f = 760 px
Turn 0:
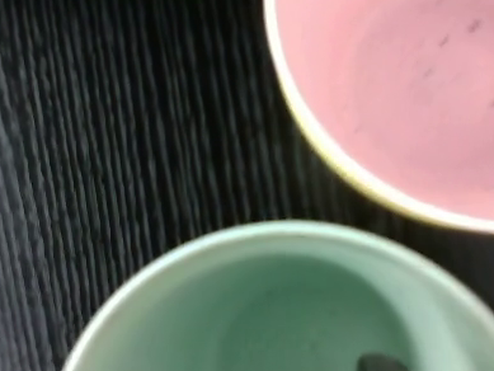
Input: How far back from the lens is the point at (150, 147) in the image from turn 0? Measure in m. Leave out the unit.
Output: 0.231
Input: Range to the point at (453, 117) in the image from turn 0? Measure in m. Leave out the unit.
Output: 0.218
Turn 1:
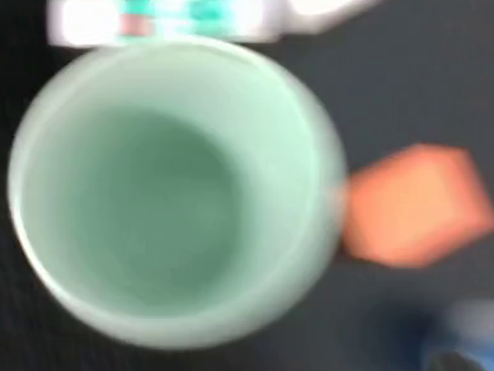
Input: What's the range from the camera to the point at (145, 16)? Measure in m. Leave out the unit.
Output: 0.359
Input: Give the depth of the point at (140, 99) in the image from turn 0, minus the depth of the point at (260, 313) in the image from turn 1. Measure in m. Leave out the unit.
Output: -0.132
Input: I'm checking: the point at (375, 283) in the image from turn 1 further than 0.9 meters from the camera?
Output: no
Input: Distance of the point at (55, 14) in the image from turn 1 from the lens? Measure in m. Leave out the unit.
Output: 0.351
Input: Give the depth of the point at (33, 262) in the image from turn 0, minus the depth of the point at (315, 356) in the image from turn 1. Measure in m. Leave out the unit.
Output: -0.139
